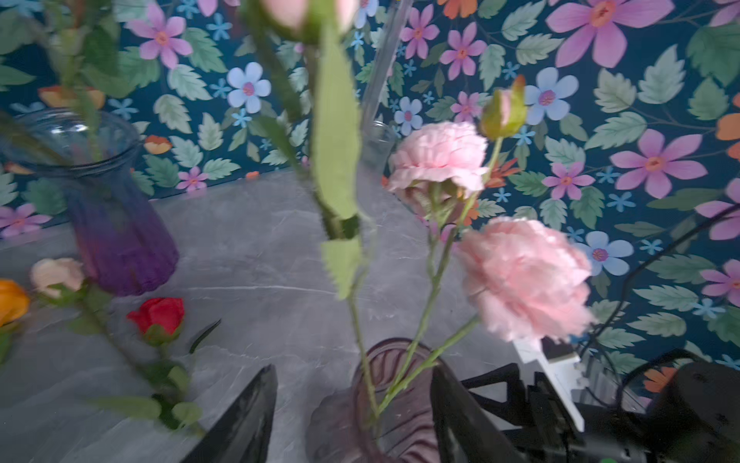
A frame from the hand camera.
What's the horizontal direction, as seen in this image, that the purple vase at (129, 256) should be moved to line up with the gripper? Return JSON.

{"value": "right"}

If the small red rose moves right, does it get farther from the gripper? Return JSON.

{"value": false}

